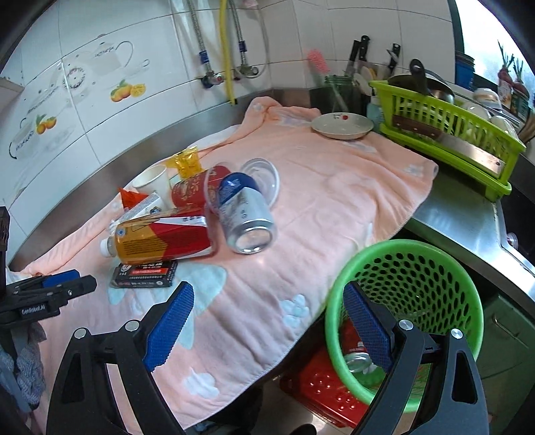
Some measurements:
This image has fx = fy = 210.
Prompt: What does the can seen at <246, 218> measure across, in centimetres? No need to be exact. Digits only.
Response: 6

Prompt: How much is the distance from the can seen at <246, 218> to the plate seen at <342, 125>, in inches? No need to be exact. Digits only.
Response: 19

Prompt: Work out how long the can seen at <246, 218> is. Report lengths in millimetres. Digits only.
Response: 118

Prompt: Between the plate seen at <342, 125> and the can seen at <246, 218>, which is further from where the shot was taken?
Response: plate

